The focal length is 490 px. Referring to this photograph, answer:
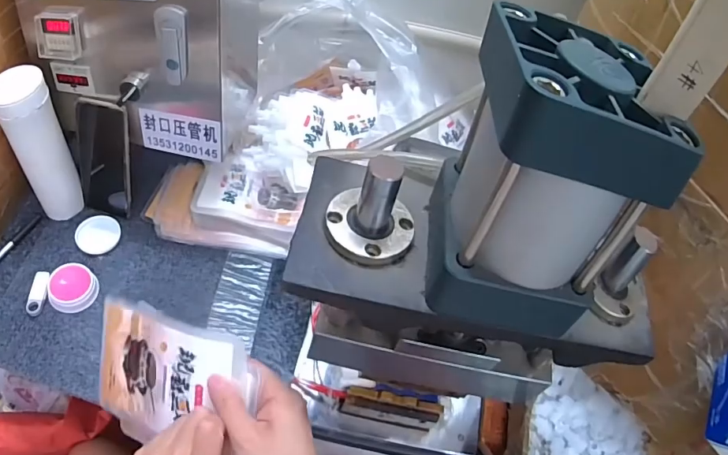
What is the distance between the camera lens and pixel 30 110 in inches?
15.67

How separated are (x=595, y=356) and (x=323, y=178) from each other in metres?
0.208

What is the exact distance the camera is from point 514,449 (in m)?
0.415

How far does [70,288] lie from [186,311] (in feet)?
0.449

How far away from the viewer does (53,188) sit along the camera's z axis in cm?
50.3

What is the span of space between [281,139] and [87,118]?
0.827ft

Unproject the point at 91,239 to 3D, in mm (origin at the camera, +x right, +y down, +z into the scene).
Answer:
(-326, 16, 520)

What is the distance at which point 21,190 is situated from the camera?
0.545 meters

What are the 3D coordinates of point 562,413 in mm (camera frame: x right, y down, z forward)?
(220, 189, 456)

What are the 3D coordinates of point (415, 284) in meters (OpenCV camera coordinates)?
(0.029, 0.031, 0.267)

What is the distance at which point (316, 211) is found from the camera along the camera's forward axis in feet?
0.939

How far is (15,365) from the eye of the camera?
15.91 inches

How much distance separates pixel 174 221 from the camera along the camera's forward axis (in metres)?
0.563

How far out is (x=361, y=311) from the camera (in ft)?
0.852

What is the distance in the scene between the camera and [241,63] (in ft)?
2.092
